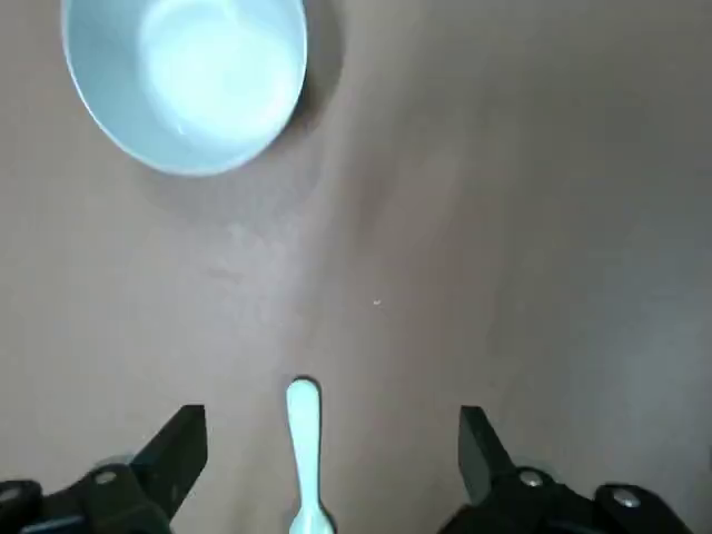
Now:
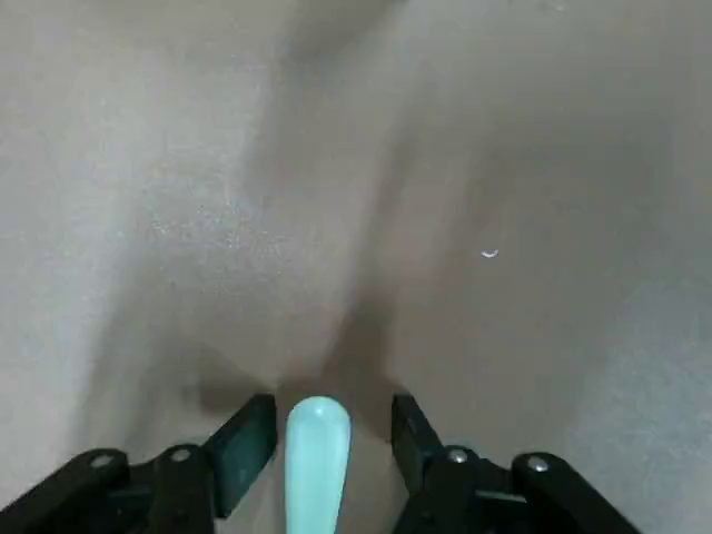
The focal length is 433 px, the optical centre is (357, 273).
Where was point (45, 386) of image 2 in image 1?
[180, 388]
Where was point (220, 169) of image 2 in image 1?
[243, 283]
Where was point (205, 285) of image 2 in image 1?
[245, 335]
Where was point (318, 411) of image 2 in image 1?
[304, 386]
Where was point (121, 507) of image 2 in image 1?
on the gripper
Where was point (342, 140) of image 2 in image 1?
[295, 263]
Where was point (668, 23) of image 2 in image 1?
[438, 190]
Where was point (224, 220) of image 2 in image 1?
[248, 305]
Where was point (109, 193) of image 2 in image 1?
[196, 299]
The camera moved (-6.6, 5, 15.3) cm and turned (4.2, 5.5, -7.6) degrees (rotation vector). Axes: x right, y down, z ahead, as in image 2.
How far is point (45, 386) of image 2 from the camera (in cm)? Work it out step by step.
Match in image 1: (180, 388)
Lens distortion: small
Corrected for the turn = (180, 388) rotated by (-4.2, -5.5, 7.6) degrees = (108, 400)
Shift in x = 108 - 45 = 63 px
Pixels from centre = 108 - 357 = -249 px
Depth = (focal length * move right - pixels from centre * move ahead) / shift = (433 * (-6.6) - (-249) * 15.3) / 63 = (-2857.8 - (-3809.7)) / 63 = 951.9 / 63 = 15.1 cm
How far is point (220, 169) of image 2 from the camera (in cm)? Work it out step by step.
Match in image 1: (243, 283)
Lens distortion: small
Corrected for the turn = (243, 283) rotated by (-4.2, -5.5, 7.6) degrees = (194, 297)
Shift in y = 297 - 169 = 128 px
Pixels from centre = 297 - 273 = 24 px
Depth = (focal length * move down - pixels from centre * move ahead) / shift = (433 * 5 - 24 * 15.3) / 128 = (2165 - 367.2) / 128 = 1797.8 / 128 = 14.0 cm
